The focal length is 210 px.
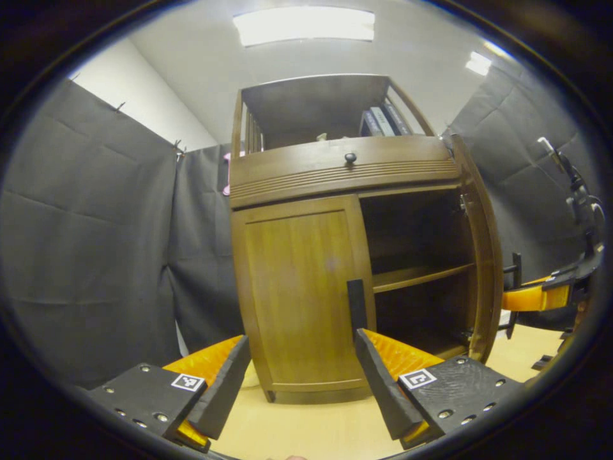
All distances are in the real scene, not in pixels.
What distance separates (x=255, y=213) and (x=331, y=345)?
36.5 cm

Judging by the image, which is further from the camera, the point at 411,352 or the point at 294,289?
the point at 294,289

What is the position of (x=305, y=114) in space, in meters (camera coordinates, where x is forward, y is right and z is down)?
(0.836, 0.001, -0.627)

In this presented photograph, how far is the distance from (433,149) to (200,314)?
127.4 centimetres

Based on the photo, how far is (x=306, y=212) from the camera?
0.42m

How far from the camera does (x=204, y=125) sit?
8.174ft

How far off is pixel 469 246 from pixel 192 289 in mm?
1190

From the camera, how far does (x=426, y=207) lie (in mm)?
601

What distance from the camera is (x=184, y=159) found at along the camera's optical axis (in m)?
1.21

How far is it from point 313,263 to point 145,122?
2235 millimetres

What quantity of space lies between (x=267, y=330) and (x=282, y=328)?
1.32 inches

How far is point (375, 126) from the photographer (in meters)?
0.64

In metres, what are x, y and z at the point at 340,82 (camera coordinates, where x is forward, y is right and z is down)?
(0.645, 0.153, -0.715)

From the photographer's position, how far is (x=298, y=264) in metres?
0.41

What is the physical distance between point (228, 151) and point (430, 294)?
57.17 inches

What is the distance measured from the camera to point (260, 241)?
42.0 centimetres

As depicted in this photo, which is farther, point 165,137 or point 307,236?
point 165,137

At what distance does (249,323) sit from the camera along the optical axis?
0.39m

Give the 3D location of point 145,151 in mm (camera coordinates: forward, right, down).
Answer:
(891, -1000, -572)

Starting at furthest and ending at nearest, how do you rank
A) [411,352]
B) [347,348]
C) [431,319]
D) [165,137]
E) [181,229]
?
[165,137], [181,229], [431,319], [347,348], [411,352]

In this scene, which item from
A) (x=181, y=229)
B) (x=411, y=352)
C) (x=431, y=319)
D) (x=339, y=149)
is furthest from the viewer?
(x=181, y=229)

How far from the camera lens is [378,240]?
29.51 inches
